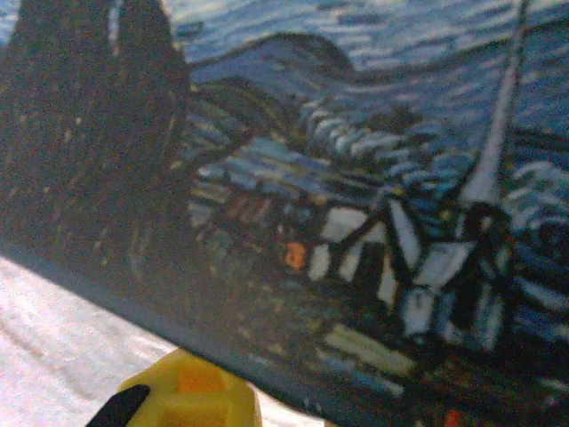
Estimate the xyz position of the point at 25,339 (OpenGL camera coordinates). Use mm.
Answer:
(-190, -91, -250)

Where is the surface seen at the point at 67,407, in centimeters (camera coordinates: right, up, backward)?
(-15.5, -13.7, -24.4)

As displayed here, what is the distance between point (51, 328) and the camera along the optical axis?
236 millimetres

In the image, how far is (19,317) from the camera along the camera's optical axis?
9.79 inches

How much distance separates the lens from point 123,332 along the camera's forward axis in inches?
8.17

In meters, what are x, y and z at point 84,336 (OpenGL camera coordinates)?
(-0.131, -0.080, -0.223)

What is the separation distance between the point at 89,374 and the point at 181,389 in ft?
0.69

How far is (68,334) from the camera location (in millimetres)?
229

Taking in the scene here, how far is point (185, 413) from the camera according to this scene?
0.06 metres

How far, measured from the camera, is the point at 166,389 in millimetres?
63

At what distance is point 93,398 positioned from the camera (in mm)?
230

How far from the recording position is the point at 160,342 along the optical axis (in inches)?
7.73

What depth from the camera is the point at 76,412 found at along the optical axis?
23.9 cm
